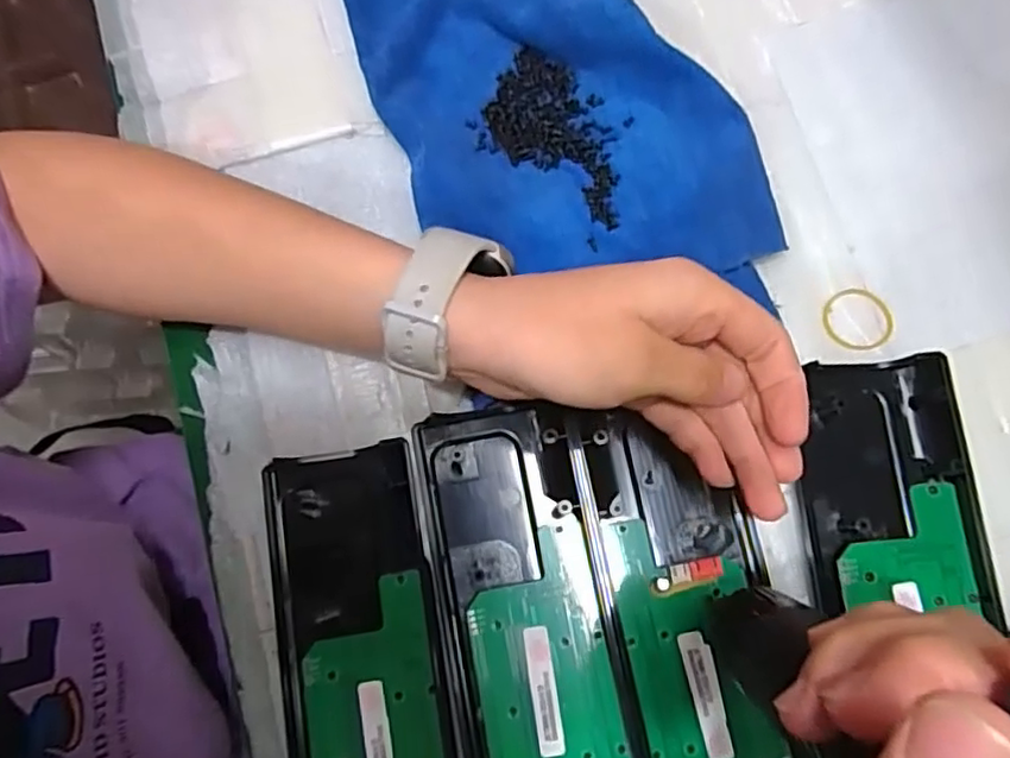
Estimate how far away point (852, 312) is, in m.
0.331
